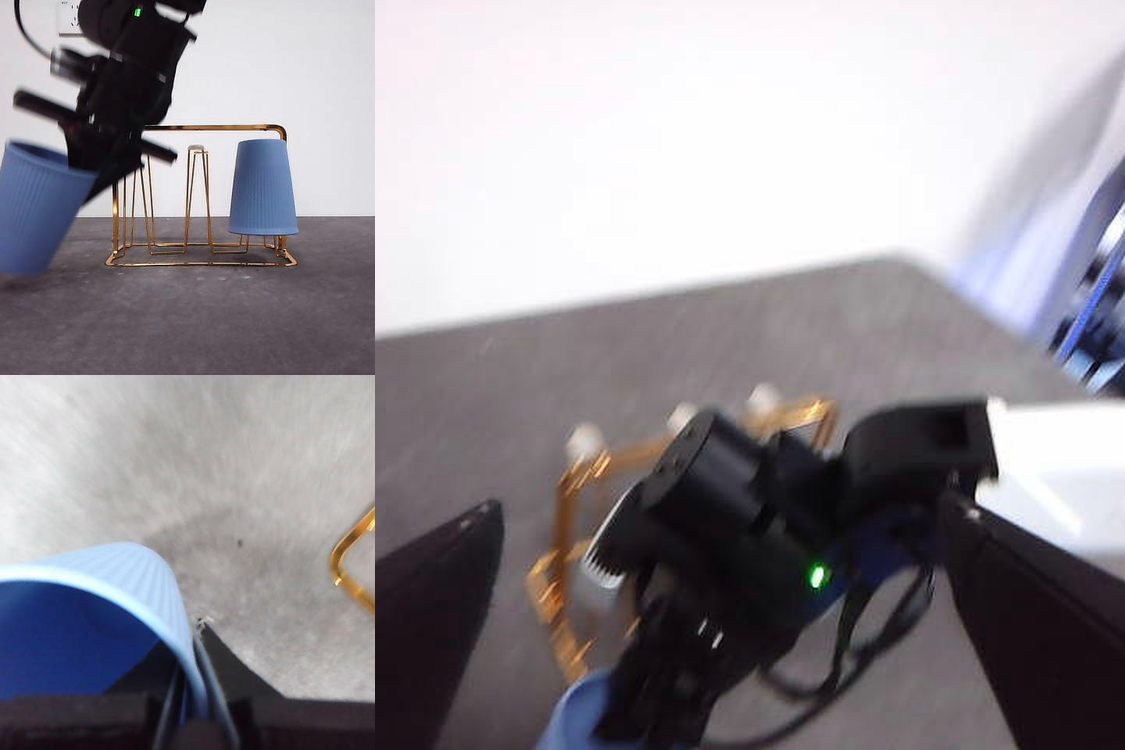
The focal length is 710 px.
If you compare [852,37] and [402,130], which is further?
[852,37]

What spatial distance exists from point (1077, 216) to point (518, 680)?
53.40 inches

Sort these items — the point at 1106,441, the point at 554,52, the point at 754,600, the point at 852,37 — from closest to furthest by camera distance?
the point at 1106,441
the point at 754,600
the point at 554,52
the point at 852,37

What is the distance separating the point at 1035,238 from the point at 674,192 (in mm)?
832

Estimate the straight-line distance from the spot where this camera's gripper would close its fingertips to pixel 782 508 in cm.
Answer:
19.9

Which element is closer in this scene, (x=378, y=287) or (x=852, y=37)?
(x=378, y=287)

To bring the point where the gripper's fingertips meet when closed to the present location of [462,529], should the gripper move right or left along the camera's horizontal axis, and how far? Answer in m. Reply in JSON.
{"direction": "left", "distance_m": 0.041}

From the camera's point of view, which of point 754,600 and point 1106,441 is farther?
point 754,600

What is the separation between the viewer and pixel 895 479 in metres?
0.311

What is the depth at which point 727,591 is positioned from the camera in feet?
1.102

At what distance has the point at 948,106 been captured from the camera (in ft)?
3.515

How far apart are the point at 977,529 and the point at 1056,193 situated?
1.411 meters

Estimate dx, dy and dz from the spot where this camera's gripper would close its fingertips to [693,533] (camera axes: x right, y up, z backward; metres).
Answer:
(-0.021, -0.047, -0.198)

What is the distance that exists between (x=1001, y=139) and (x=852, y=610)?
1.020 m

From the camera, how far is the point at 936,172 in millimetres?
1150

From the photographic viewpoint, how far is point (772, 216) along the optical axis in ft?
3.349

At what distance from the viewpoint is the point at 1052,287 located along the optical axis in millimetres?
1578

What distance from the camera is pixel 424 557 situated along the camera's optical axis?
0.102 meters

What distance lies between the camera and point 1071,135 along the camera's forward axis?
1279 mm

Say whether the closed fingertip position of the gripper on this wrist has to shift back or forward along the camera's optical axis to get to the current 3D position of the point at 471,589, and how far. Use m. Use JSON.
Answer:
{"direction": "back", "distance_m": 0.019}

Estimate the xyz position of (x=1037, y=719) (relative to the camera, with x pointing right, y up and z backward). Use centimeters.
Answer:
(4.1, -4.9, -10.2)

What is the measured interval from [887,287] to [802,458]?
84.4 centimetres

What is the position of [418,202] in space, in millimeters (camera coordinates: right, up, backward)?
(-348, 182, -739)

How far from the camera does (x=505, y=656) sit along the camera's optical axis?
1.761 feet

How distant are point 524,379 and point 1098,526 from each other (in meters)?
0.636

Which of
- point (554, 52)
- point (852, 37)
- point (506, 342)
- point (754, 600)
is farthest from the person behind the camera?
point (852, 37)

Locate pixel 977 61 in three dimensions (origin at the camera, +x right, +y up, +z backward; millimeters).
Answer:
(329, 455, -1049)
